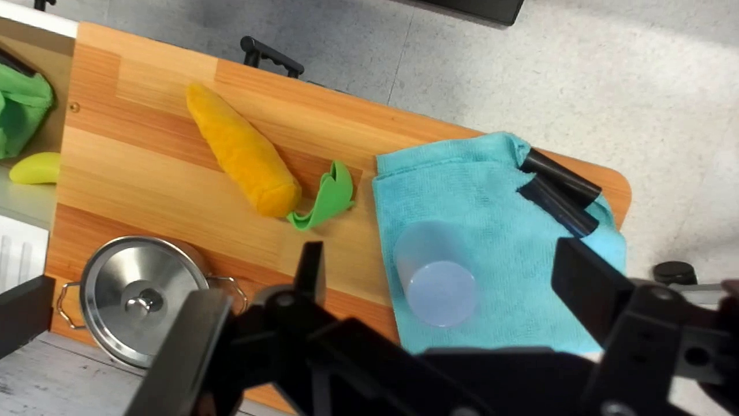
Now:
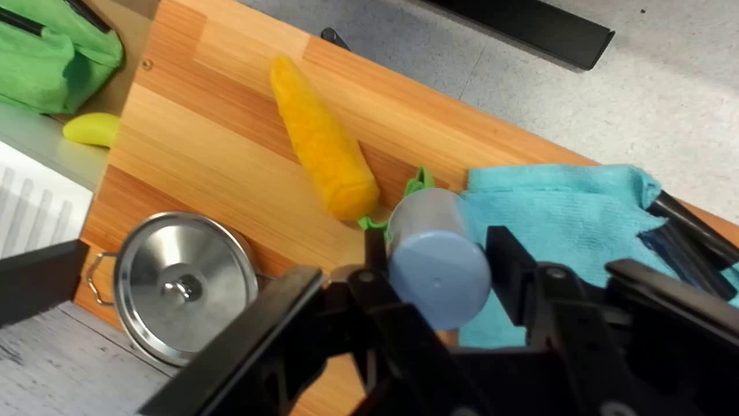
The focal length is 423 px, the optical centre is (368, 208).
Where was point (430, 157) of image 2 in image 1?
[341, 149]
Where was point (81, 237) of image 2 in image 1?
[45, 272]
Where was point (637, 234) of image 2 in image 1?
[516, 190]
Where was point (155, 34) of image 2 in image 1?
[76, 79]
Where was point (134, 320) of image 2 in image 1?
[106, 336]
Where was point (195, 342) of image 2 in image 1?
hidden
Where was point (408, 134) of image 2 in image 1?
[319, 133]
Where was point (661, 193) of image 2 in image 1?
[531, 150]
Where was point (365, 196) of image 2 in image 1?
[286, 195]
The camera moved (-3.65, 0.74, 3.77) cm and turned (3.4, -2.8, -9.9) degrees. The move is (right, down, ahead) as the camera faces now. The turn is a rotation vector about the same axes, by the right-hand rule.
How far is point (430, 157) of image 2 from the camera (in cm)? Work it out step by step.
Match in image 1: (341, 149)
Lens distortion: small
Without the rotation = (341, 149) rotated by (-3.4, 2.8, 9.9) degrees = (370, 172)
Shift in x = 370 - 430 = -60 px
Pixels from centre = 370 - 368 = 2 px
Depth = (focal length × move right - pixels from centre × move ahead) / shift = (423 × (-3.65) - 2 × 3.77) / (-60) = (-1543.95 - 7.54) / (-60) = -1551.49 / (-60) = 25.9 cm
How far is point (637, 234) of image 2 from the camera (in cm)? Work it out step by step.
Match in image 1: (516, 190)
Lens distortion: small
Without the rotation = (516, 190) rotated by (-3.4, 2.8, 9.9) degrees = (538, 243)
Shift in x = 538 - 637 = -99 px
Pixels from centre = 538 - 368 = 170 px
Depth = (focal length × move right - pixels from centre × move ahead) / shift = (423 × (-3.65) - 170 × 3.77) / (-99) = (-1543.95 - 640.9) / (-99) = -2184.85 / (-99) = 22.1 cm
